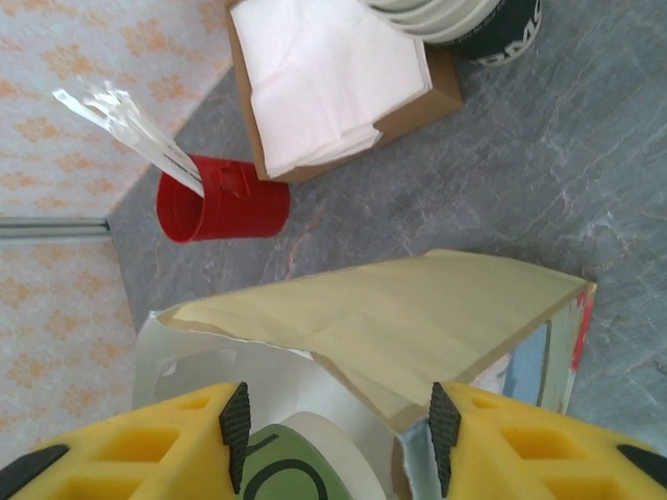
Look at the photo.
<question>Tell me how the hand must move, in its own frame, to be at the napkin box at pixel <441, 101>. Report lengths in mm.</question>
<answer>Right: 82 millimetres, then up: 35 millimetres, then forward: 274 millimetres.</answer>
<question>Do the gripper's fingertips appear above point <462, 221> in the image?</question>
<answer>No.</answer>
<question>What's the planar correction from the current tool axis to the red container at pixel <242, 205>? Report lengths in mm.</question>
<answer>Left: 100 millimetres, then down: 75 millimetres.</answer>
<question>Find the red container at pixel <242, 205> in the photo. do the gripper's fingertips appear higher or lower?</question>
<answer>Lower.</answer>
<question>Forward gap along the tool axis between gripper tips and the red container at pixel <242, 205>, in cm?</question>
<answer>Roughly 33.3 centimetres.</answer>
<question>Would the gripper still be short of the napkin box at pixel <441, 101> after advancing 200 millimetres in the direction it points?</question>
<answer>Yes.</answer>
